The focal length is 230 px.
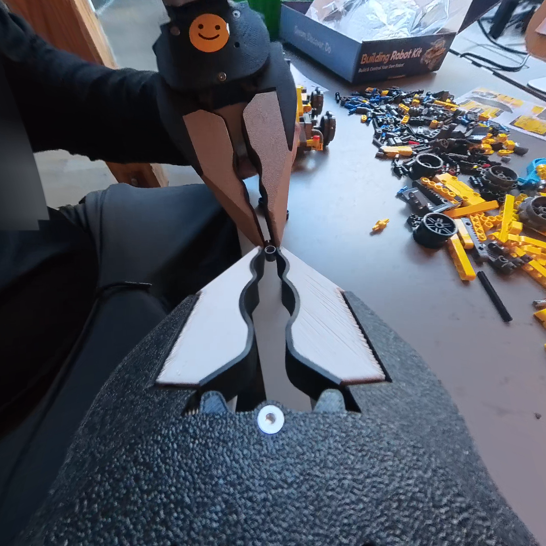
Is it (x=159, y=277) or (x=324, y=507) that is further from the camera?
(x=159, y=277)

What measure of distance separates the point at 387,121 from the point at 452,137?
0.303 ft

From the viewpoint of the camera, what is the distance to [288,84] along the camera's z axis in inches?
5.93

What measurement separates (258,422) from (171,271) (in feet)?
1.13

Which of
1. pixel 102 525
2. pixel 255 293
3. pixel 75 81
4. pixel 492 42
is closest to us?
pixel 102 525

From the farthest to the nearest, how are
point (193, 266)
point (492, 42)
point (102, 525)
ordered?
point (492, 42) > point (193, 266) > point (102, 525)

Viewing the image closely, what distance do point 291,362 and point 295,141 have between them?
0.716 feet

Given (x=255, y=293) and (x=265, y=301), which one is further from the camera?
(x=265, y=301)

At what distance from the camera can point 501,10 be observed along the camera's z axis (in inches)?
78.47

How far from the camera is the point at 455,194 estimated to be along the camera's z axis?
0.25 meters

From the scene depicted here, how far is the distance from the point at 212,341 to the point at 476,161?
15.75 inches

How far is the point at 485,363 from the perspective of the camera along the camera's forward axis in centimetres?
16.7

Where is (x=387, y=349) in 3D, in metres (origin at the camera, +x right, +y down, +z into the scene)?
(0.036, 0.024, 0.073)

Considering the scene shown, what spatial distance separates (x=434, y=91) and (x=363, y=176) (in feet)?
1.06

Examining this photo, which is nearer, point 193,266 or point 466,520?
point 466,520

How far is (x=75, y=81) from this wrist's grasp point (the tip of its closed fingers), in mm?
318

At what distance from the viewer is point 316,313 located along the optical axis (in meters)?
0.09

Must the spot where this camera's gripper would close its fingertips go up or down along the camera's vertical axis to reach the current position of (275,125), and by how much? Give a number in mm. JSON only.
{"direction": "up", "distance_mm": 82}

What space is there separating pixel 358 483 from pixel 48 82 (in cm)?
42.1

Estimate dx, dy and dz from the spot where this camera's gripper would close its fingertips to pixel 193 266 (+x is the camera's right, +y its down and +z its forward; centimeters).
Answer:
(-13.4, 0.3, 23.4)

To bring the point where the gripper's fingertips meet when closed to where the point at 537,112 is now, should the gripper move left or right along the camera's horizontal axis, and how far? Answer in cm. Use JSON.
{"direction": "right", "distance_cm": 44.8}

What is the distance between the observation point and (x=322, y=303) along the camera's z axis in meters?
0.09

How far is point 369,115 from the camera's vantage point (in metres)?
0.36

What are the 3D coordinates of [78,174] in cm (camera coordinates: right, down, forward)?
(-117.3, -59.4, 138.4)

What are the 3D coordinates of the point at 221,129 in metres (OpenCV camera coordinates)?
(-0.034, -0.093, 0.149)

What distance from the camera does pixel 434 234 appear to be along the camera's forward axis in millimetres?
213

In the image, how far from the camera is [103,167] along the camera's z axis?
1.43 metres
